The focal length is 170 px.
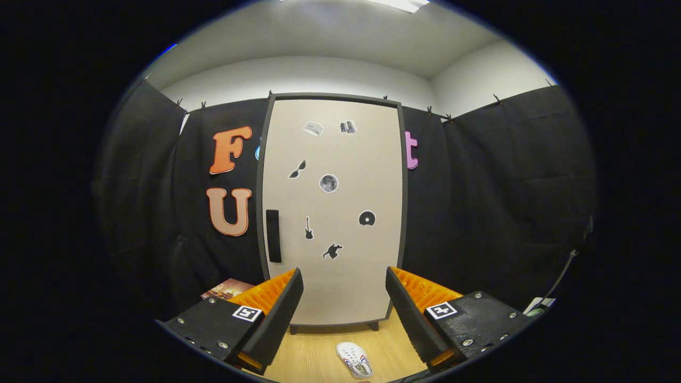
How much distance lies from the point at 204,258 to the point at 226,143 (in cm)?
81.5

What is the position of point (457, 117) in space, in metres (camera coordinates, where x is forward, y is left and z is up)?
(0.966, -0.830, 0.692)

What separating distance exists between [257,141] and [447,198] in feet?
4.093

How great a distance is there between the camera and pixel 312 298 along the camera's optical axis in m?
0.385

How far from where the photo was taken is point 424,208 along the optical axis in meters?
1.011

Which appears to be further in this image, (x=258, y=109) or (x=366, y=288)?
(x=258, y=109)

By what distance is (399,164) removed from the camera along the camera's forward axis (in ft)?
1.351

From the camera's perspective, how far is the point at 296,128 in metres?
0.362

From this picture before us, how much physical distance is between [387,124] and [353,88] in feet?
4.461

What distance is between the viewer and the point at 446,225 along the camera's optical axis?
103.7cm

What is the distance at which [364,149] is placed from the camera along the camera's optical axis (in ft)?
1.287

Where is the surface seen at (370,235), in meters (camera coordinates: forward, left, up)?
(0.400, -0.057, -0.102)

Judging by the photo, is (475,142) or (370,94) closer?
(475,142)

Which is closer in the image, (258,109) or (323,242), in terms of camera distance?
(323,242)

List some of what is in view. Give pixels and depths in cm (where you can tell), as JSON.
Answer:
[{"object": "brownish flat booklet", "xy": [227, 289], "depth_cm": 55.3}, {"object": "shoe cabinet", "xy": [332, 159], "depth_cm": 37.9}, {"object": "white shoe", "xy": [355, 360]}, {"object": "wooden floor", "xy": [314, 356]}, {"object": "dark vertical handle", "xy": [273, 235], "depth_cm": 33.6}]

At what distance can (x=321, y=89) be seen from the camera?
128.5 cm

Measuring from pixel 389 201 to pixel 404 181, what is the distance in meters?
0.071

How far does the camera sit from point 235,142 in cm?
79.5
